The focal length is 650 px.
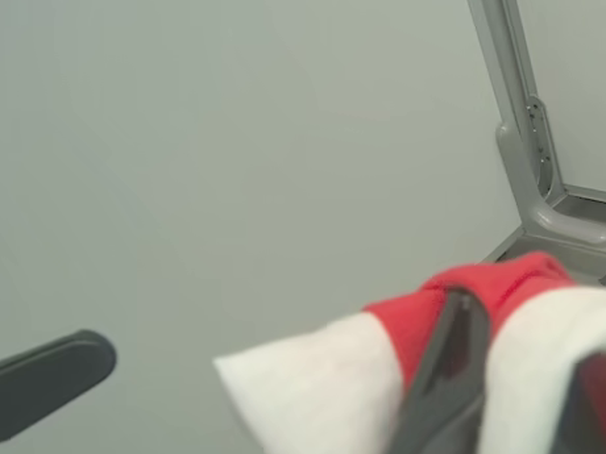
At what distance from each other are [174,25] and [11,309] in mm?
281

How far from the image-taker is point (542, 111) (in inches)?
38.06

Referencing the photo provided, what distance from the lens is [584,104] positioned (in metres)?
0.892

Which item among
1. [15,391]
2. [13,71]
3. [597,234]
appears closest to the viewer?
[15,391]

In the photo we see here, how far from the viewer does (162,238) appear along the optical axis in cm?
66.5

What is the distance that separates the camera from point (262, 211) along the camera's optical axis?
71.7 cm

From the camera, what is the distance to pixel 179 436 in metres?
0.713

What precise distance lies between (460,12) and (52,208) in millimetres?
524

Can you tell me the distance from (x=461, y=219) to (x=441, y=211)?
0.138 feet

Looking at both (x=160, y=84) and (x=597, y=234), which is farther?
(x=597, y=234)

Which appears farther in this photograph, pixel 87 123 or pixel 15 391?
pixel 87 123

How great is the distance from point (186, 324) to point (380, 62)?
36.1 cm

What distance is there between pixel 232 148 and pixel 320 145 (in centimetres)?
10.4

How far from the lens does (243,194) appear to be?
27.64 inches

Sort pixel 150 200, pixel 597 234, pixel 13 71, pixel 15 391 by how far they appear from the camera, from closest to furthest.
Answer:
pixel 15 391
pixel 13 71
pixel 150 200
pixel 597 234

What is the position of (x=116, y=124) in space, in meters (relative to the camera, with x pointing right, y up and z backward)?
(-0.156, 0.089, -0.624)

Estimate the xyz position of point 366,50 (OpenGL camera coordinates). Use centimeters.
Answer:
(7.4, 20.2, -75.2)

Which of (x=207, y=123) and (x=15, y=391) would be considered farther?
(x=207, y=123)

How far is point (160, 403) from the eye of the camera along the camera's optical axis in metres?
0.695

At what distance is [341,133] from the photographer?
75.4 centimetres

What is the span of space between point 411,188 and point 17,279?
43.7 centimetres

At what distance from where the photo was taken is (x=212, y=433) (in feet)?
2.403

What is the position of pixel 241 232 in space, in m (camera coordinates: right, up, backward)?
(-0.059, -0.006, -0.708)
